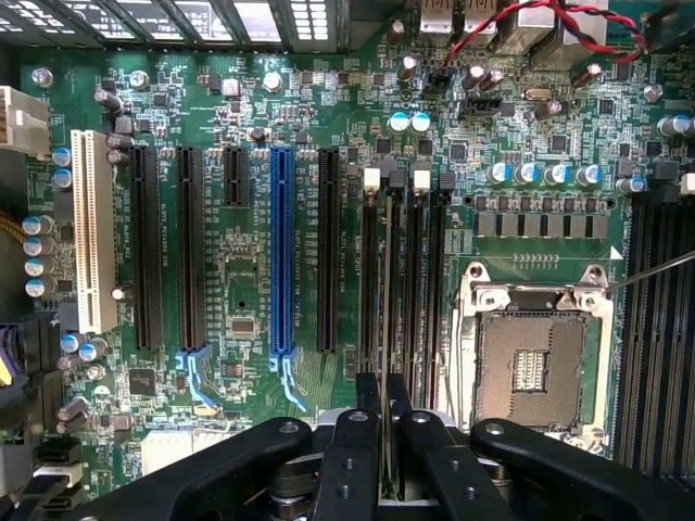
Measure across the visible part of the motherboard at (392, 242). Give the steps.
Physical size ≈ 27.2 cm
Endpoints: (33, 270), (630, 224)
Size in pixels = √((630 − 33)² + (270 − 224)²) = 599 px
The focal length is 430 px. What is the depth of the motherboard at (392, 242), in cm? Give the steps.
Distance = focal length × physical size ÷ size in pixels = 430 × 27.2 ÷ 599 = 19.5 cm
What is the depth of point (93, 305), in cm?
18.2
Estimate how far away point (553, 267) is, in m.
0.20
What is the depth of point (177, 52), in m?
0.19
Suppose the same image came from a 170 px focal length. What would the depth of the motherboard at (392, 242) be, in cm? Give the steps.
Distance = focal length × physical size ÷ size in pixels = 170 × 27.2 ÷ 599 = 7.7 cm
